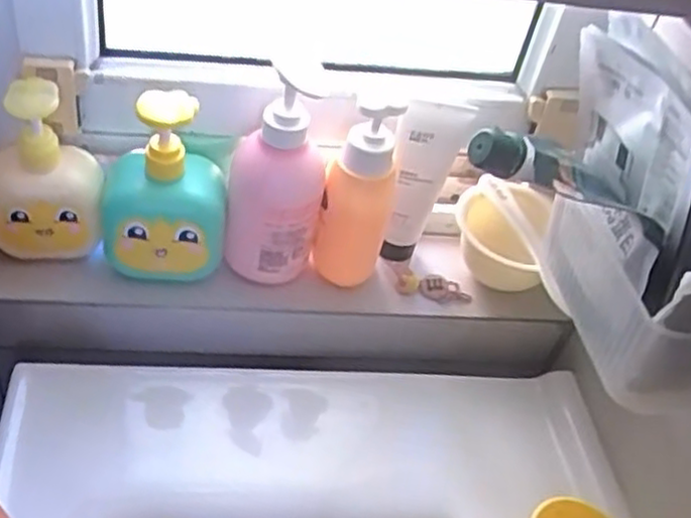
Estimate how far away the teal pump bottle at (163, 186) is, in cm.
61.8
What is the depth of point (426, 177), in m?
0.638
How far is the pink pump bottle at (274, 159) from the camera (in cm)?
61.4
